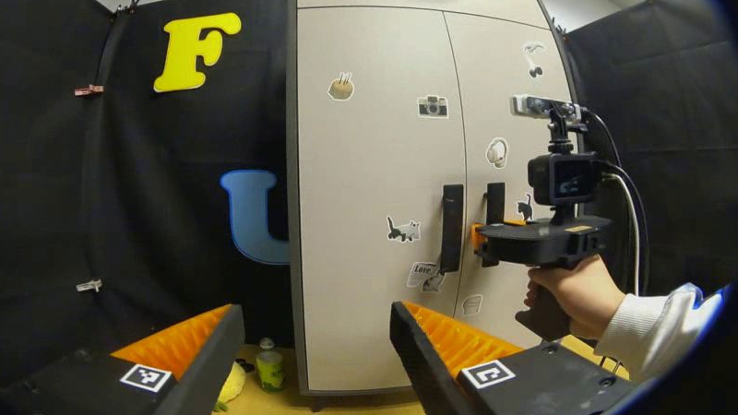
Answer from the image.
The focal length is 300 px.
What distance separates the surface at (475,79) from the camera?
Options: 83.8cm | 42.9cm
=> 42.9cm
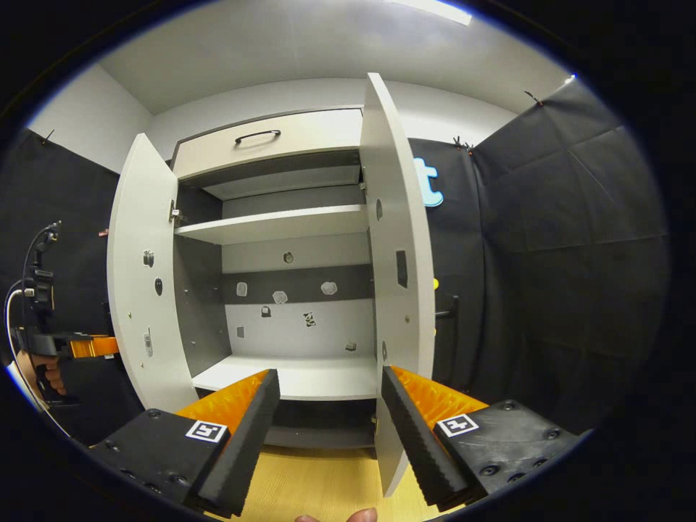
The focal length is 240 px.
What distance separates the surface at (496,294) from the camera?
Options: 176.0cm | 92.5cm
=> 92.5cm
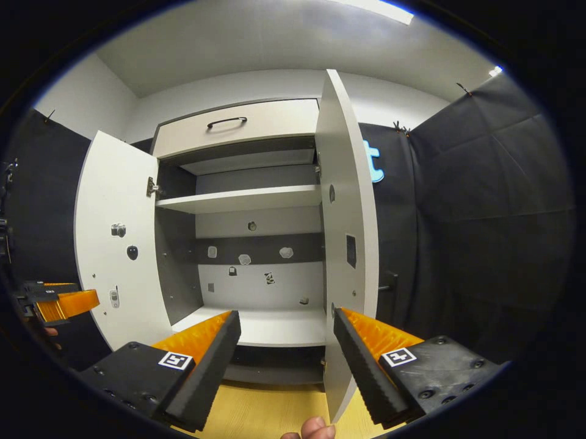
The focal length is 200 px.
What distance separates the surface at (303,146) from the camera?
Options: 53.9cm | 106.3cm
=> 53.9cm
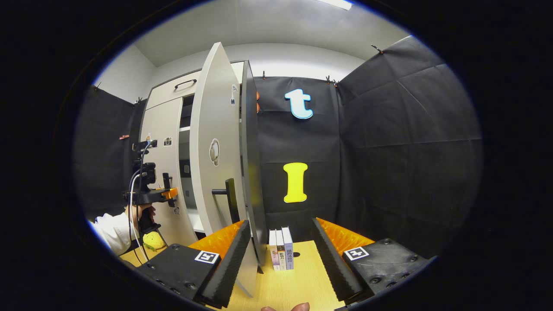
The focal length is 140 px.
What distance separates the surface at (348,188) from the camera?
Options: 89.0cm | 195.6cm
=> 89.0cm
